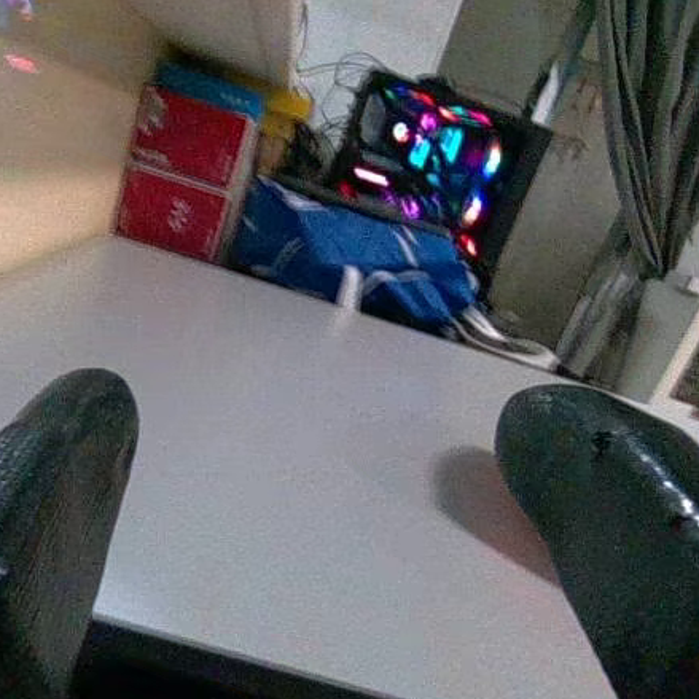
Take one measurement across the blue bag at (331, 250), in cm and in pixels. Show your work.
Physical span ~ 37.4 cm
Endpoints: (241, 222), (477, 295)
Apparent span = sqrt((477 - 241)**2 + (295 - 222)**2) = 247 px
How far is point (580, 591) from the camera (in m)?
0.084
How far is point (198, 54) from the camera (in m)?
0.920
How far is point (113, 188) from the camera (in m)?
0.852
